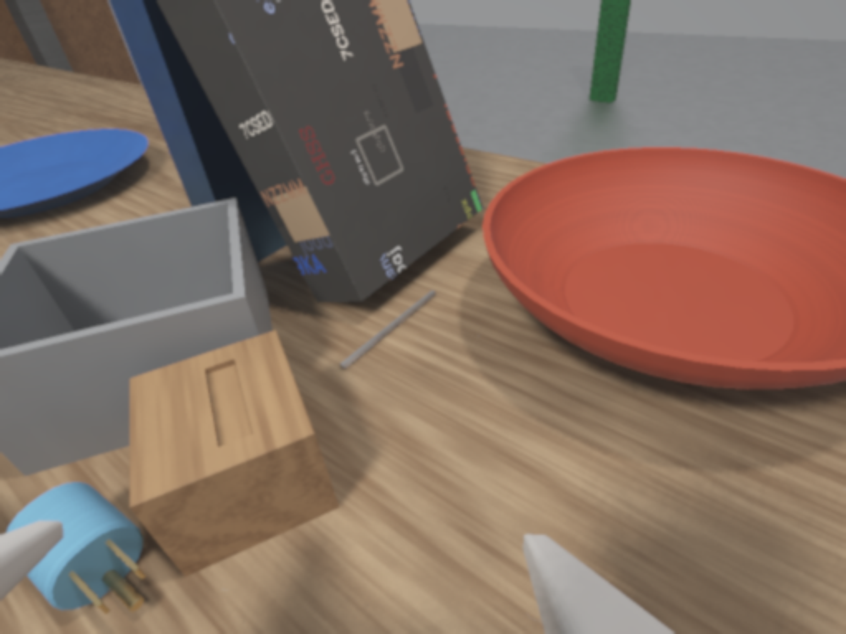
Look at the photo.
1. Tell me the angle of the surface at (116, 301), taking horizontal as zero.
About 90°.
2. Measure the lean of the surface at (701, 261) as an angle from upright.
About 90°.
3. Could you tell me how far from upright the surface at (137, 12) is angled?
About 1°.
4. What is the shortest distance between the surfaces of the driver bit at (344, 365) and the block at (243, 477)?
About 3 cm.
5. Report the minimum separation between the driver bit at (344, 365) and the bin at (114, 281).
About 3 cm.
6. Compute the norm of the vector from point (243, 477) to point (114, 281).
About 18 cm.
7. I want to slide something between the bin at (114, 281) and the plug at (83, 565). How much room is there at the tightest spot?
About 3 cm.
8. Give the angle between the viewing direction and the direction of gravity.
About 52°.
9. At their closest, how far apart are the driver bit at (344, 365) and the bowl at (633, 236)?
About 5 cm.
